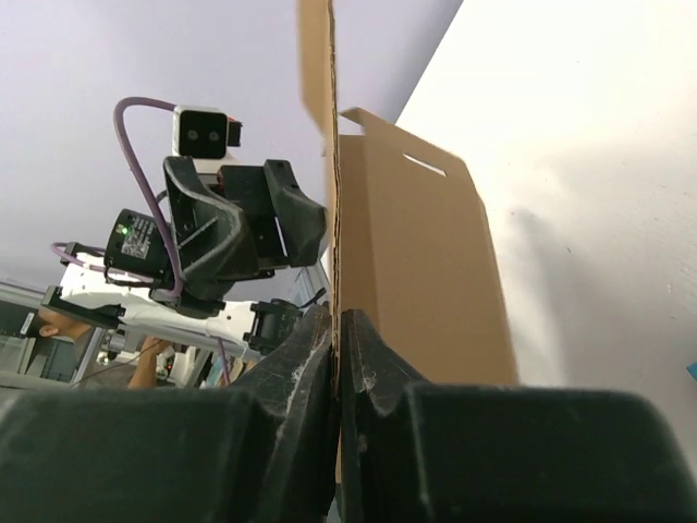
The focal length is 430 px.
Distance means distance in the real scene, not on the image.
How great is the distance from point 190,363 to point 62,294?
1109 mm

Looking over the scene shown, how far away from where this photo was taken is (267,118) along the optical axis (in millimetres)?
814

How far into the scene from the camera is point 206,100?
0.776 metres

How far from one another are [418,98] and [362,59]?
0.135 metres

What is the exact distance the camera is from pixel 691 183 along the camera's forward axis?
1.045 ft

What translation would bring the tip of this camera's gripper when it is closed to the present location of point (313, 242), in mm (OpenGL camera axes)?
(-21, 30, -158)

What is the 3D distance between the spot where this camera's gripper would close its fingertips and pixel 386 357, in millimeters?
58

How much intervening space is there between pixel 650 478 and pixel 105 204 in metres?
0.940

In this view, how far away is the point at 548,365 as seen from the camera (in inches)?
14.60

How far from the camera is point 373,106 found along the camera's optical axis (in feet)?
2.768

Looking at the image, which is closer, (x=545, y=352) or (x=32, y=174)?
(x=545, y=352)

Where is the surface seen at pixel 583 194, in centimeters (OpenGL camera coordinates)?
(22.3, 6.0, -39.8)

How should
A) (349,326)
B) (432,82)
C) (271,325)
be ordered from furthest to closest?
(432,82)
(271,325)
(349,326)

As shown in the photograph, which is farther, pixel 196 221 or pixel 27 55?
pixel 27 55

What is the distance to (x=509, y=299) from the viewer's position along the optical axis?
433 millimetres

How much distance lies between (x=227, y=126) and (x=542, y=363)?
34.7 cm

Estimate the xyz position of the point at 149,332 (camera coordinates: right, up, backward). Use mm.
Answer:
(-327, -124, -709)

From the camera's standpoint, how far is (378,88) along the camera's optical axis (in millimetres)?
831

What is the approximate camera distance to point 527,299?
1.355 ft

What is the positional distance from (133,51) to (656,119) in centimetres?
75.1

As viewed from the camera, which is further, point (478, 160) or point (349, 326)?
point (478, 160)

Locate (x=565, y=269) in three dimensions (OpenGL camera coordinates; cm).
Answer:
(20.1, -1.0, -38.8)

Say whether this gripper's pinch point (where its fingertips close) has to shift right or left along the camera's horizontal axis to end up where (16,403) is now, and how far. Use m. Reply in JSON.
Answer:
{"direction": "left", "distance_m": 0.023}

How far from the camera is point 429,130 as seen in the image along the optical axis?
69.4 centimetres

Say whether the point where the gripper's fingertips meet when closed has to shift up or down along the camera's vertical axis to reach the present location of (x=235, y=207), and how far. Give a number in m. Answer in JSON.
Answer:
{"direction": "up", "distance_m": 0.048}

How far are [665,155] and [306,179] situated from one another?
25.48 inches

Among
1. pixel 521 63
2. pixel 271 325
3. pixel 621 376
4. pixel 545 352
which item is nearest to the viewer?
pixel 621 376
